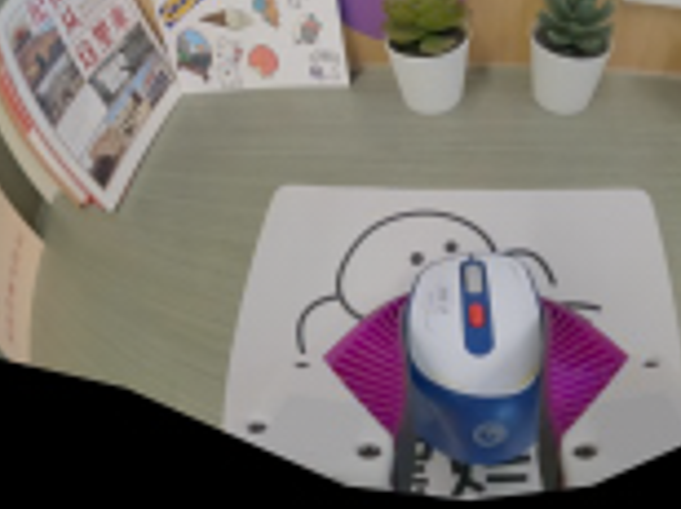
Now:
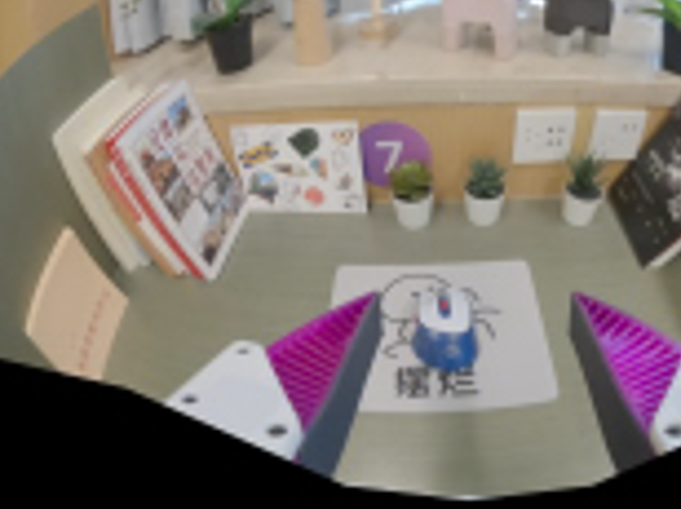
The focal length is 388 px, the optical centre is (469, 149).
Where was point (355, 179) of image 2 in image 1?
[327, 22]
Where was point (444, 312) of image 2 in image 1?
[476, 334]
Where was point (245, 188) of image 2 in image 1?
[172, 60]
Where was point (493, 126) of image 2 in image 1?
out of view
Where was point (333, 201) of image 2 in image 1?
[293, 66]
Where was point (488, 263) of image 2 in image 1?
[576, 192]
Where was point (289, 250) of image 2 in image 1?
[214, 155]
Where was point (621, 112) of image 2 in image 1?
out of view
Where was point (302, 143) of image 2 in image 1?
out of view
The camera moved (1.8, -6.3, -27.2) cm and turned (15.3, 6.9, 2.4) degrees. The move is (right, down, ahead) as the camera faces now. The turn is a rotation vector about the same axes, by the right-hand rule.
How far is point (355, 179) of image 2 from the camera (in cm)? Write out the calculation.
In image 1: (327, 22)
Lens distortion: too large to triangulate
Estimated depth: about 55.8 cm
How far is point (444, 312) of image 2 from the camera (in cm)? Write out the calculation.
In image 1: (476, 334)
Lens distortion: too large to triangulate
Estimated depth: about 39.2 cm
